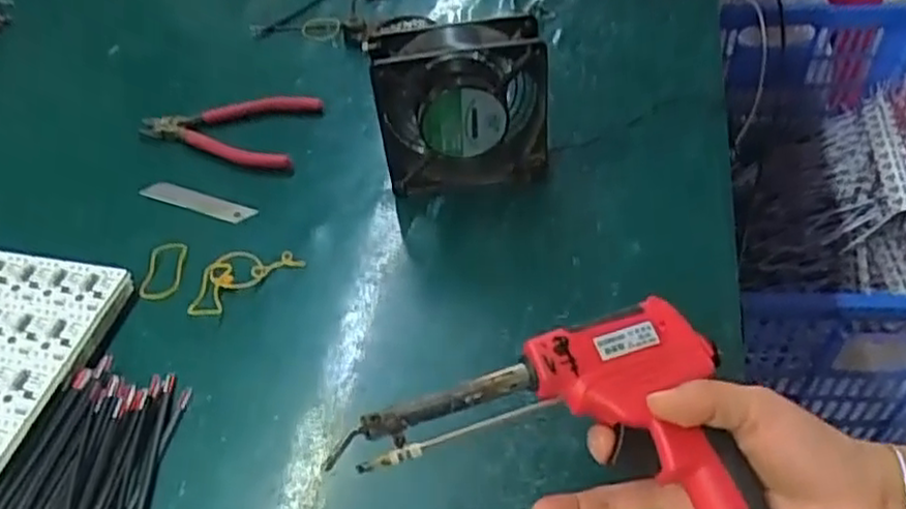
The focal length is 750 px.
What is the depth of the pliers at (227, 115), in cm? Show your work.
Opposite edges: (139, 131), (324, 106)
Actual size parallel to the image plane ~ 16.0 cm
Size in the image = sqrt((324 - 139)**2 + (131 - 106)**2) = 187 px
Distance from the camera = focal length * actual size / size in the image = 750 * 16.0 / 187 = 64.2 cm
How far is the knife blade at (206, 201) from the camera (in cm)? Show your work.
Opposite edges: (145, 187), (248, 218)
Actual size parallel to the image plane ~ 8.5 cm
Size in the image = sqrt((248 - 145)**2 + (218 - 187)**2) = 108 px
Distance from the camera = focal length * actual size / size in the image = 750 * 8.5 / 108 = 59.0 cm
